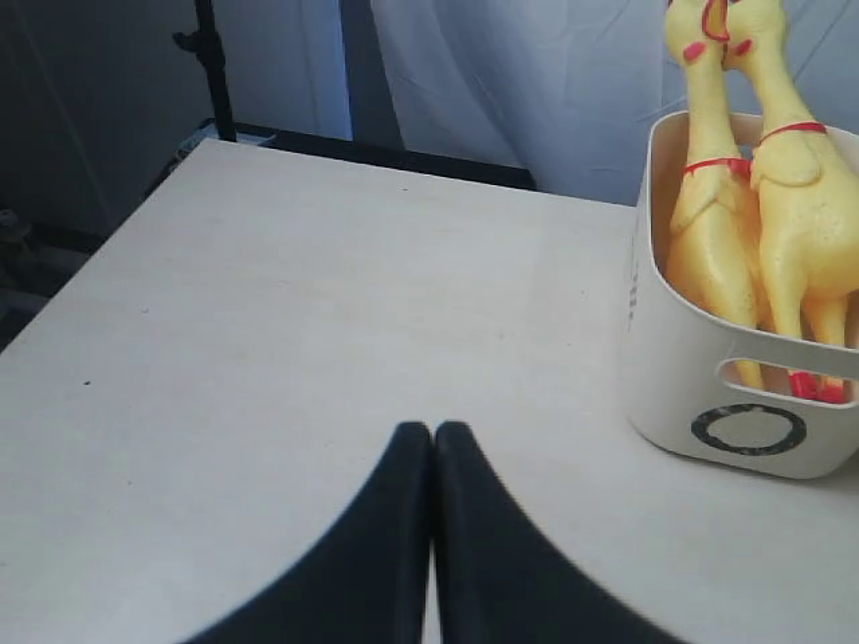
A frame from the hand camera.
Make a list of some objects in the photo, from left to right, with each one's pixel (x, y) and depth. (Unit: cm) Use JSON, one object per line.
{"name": "black metal stand", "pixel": [206, 43], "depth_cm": 77.1}
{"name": "white plastic bin", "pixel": [678, 389], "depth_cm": 41.5}
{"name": "yellow rubber chicken", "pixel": [714, 224], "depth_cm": 47.4}
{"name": "yellow rubber chicken", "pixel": [808, 195], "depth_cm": 44.5}

